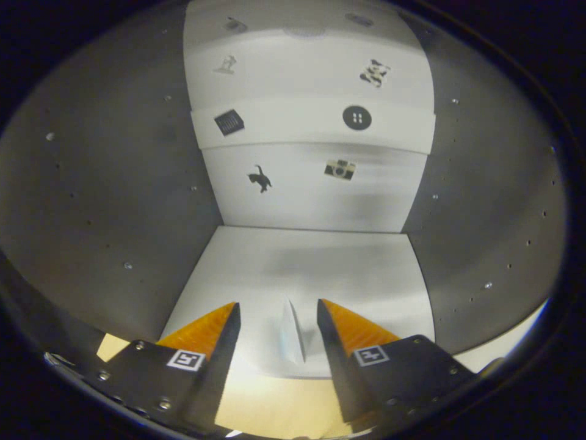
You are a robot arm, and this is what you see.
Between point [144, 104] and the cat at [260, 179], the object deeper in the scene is the cat at [260, 179].
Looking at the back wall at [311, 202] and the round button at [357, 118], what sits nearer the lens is the round button.
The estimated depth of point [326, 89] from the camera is 19.6 cm.
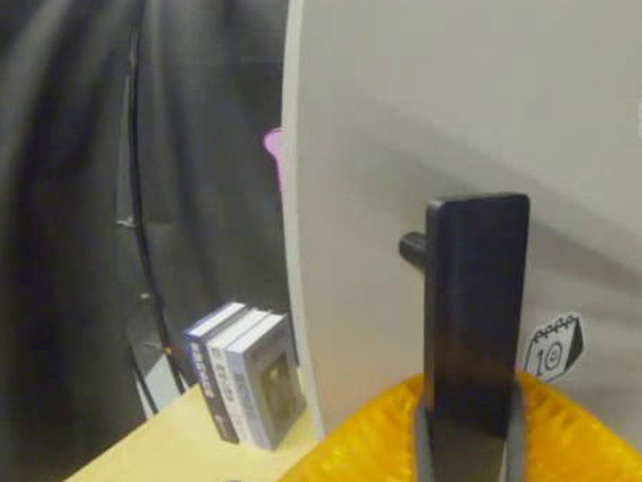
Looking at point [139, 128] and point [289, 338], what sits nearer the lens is point [289, 338].
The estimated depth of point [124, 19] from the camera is 75.6 cm.
